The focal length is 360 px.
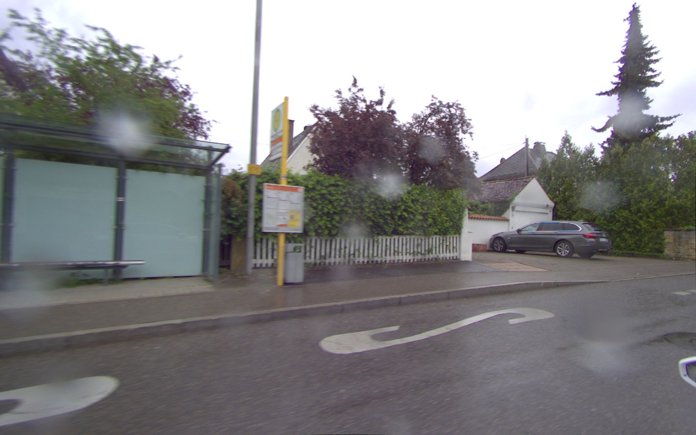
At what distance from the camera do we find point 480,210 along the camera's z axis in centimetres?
1923

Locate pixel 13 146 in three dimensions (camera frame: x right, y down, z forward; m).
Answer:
(-5.36, -1.12, 5.67)

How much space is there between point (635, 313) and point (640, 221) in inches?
560

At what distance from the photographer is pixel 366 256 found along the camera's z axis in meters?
9.41

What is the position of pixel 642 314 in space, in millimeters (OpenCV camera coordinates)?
(4824, 1499, 5890)

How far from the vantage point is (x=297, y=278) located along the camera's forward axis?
6.62m

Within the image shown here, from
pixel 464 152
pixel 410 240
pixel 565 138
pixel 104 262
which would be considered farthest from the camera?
pixel 565 138

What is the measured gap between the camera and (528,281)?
7.75 m

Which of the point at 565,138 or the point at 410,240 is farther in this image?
the point at 565,138

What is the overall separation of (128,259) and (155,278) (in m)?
0.57

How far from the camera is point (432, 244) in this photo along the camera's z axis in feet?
34.1

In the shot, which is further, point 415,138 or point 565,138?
point 565,138

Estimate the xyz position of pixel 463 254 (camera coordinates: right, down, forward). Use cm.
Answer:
(340, 99, 1081)

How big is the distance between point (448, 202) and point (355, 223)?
10.1ft

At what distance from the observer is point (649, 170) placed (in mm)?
17052

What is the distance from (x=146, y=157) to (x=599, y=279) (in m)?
10.9

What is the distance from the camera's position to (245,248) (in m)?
7.48

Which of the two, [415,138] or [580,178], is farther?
[580,178]

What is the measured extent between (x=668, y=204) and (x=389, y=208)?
606 inches

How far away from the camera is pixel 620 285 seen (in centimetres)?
829

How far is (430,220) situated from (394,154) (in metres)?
2.07

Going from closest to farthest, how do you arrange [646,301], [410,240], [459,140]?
[646,301], [410,240], [459,140]

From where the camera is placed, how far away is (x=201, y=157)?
287 inches
